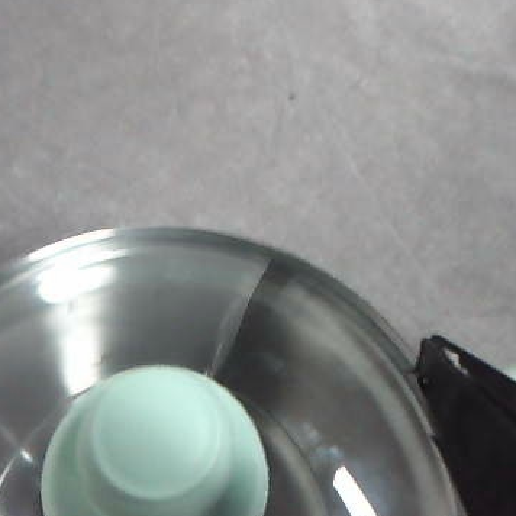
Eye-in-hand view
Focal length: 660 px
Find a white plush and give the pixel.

No white plush in view.

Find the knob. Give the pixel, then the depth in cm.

(154, 464), 13 centimetres

